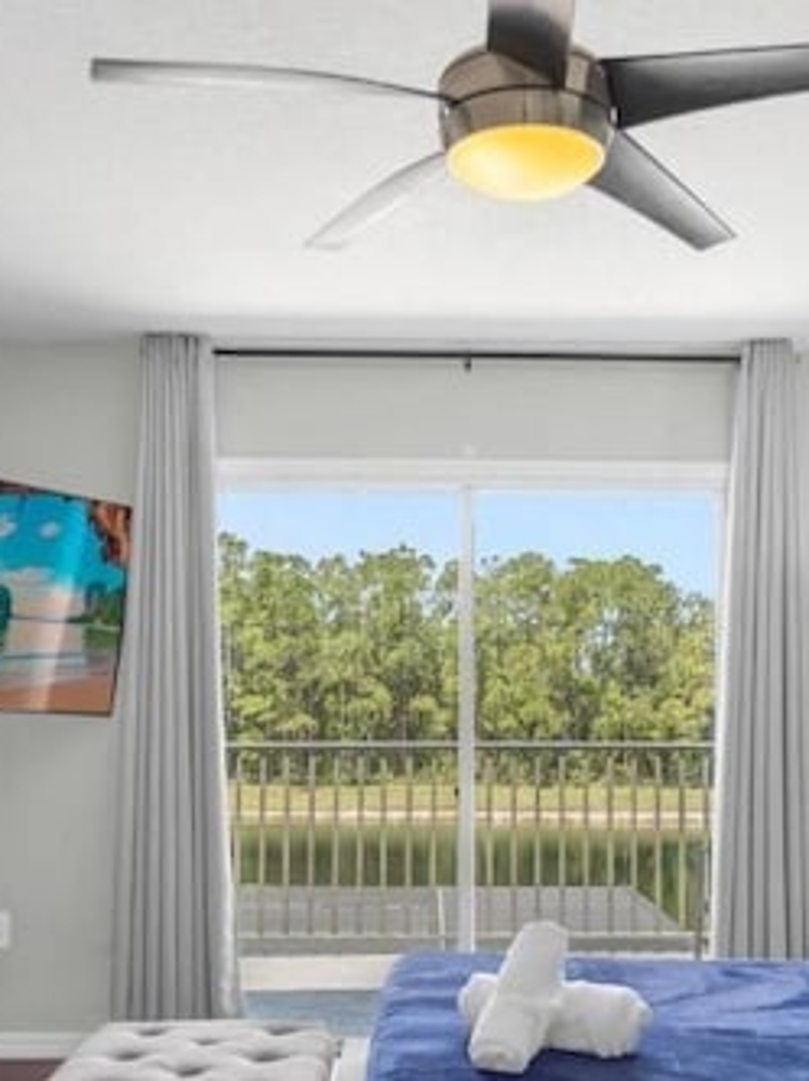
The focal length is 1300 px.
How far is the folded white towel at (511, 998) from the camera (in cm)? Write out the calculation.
Edges: (556, 922), (485, 1072)
Physical span ≈ 30.2 cm
Span in pixels = √((556 − 485)² + (1072 − 922)²) = 166 px
Distance = focal length × physical span ÷ span in pixels = 1300 × 30.2 ÷ 166 = 236.5 cm
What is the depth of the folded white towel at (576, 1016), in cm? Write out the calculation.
Edges: (457, 998), (646, 1027)
Physical span ≈ 35.0 cm
Span in pixels = √((646 − 457)² + (1027 − 998)²) = 191 px
Distance = focal length × physical span ÷ span in pixels = 1300 × 35.0 ÷ 191 = 238.2 cm
